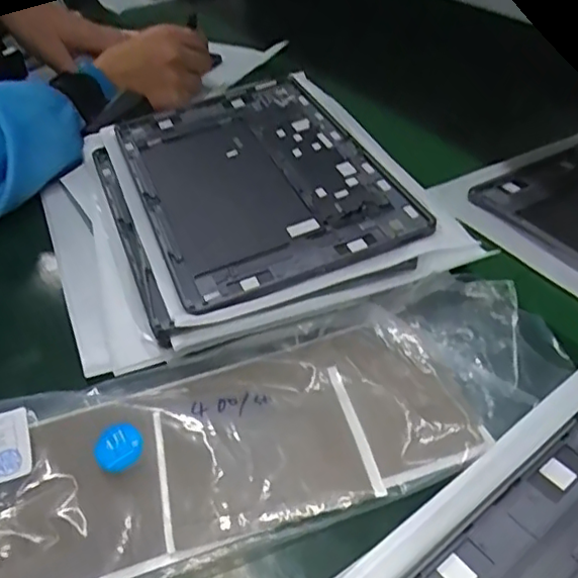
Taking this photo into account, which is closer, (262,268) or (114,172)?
(262,268)

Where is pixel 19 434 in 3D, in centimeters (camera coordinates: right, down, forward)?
(-14.5, 7.8, 33.1)

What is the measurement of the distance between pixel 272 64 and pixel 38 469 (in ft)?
1.65

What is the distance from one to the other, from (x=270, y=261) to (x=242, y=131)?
169 millimetres

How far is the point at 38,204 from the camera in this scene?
1.689 feet

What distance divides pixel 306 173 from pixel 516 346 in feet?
0.65

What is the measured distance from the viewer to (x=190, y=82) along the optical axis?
65.5 centimetres

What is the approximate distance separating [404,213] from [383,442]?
0.15m

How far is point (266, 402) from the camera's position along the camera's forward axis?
341mm

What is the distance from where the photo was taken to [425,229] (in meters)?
0.39

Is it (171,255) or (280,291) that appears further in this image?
(171,255)

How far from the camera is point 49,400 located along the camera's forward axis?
0.35 meters

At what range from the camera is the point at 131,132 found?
524 mm

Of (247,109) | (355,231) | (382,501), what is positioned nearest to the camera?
(382,501)

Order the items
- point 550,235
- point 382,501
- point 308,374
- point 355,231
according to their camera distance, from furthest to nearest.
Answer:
point 550,235
point 355,231
point 308,374
point 382,501

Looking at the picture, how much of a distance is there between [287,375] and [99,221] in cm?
19.9

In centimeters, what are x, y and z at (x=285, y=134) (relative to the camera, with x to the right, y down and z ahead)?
(-0.3, -12.5, 50.0)

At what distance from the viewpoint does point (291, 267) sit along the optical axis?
0.38m

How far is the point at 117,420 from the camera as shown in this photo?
0.33m

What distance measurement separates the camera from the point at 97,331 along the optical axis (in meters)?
0.40

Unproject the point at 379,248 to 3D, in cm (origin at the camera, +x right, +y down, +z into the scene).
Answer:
(5.6, -2.6, 38.5)

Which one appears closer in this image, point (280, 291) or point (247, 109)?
point (280, 291)

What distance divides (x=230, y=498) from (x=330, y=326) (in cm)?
12.8
